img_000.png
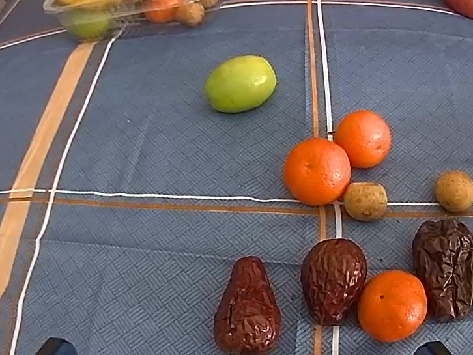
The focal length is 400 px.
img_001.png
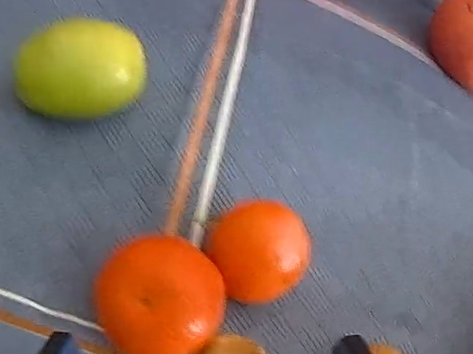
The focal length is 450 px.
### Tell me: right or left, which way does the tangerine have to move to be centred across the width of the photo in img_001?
Right.

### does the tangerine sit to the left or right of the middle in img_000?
Right.

